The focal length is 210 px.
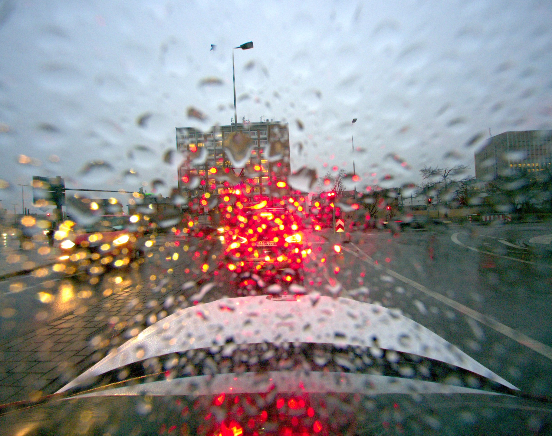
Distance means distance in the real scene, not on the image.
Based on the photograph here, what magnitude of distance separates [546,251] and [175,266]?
43.5ft

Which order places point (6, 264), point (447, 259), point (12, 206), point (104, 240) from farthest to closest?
point (12, 206) > point (6, 264) > point (104, 240) > point (447, 259)

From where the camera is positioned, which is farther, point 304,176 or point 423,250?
point 304,176

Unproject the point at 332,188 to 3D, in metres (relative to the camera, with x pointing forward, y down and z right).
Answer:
(15.55, -2.11, 3.99)

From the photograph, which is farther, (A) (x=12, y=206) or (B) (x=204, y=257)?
(A) (x=12, y=206)

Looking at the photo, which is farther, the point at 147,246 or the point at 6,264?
the point at 6,264

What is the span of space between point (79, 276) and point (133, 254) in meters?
1.58

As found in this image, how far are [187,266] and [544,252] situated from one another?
1262cm

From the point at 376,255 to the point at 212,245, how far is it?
961 centimetres

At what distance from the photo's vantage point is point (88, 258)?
7019 millimetres

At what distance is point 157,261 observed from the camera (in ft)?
26.5

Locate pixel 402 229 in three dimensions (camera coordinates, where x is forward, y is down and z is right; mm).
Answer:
(17620, 1043, 10462)

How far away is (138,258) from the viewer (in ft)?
26.2

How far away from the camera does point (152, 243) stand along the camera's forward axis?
8.23 meters

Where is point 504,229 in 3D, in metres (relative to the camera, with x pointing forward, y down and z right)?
(21.64, 1.33, 23.55)

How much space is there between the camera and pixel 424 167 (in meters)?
44.5

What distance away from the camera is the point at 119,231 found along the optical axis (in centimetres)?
787

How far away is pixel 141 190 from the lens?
84.9ft

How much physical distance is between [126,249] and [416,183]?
178ft

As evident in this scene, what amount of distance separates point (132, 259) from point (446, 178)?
191 ft

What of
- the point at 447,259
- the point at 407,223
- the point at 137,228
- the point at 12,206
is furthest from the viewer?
the point at 12,206

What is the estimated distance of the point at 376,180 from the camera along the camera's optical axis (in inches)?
460

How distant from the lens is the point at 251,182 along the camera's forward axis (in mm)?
12871
